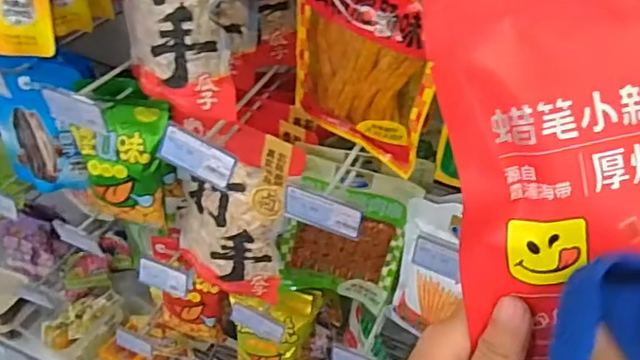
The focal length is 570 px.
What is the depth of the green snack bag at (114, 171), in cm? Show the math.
Opposite edges: (122, 99), (122, 220)
Physical span ≈ 15.5 cm
Apparent span = 220 - 99 = 121 px
Depth = focal length × physical span / apparent span = 570 × 15.5 / 121 = 73.0 cm
